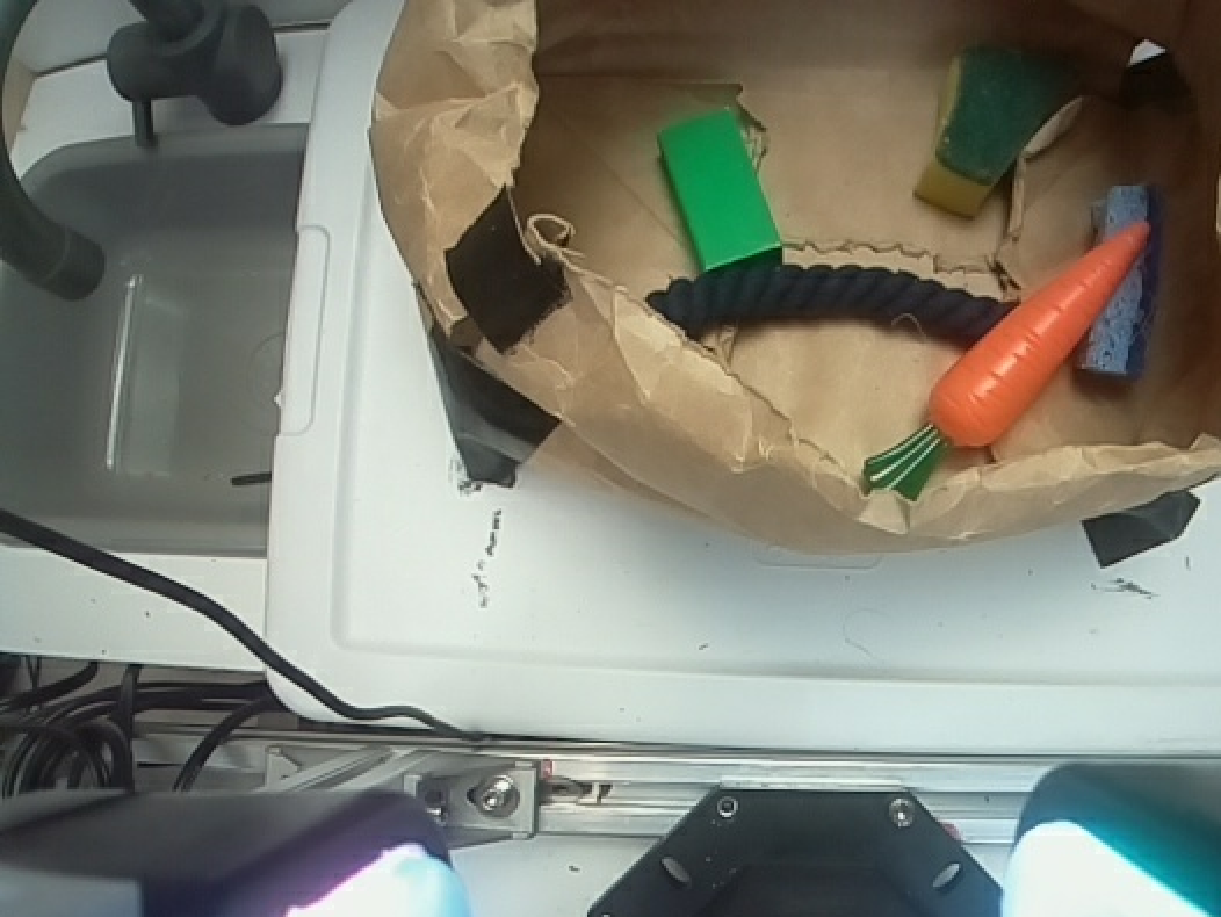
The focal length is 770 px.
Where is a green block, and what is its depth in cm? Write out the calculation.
Position in the image: (718, 191)
Opposite edges: (678, 208), (760, 181)
Size in pixels = √((760 − 678)² + (208 − 181)²) = 86 px
Actual size ≈ 3.1 cm
Depth = focal length × actual size / size in pixels = 770 × 3.1 / 86 = 27.8 cm
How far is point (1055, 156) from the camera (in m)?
0.277
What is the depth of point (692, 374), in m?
0.163
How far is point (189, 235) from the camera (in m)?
0.363
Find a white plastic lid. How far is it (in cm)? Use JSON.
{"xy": [813, 625], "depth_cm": 28.2}
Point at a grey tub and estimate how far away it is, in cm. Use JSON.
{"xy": [140, 374], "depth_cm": 37.1}
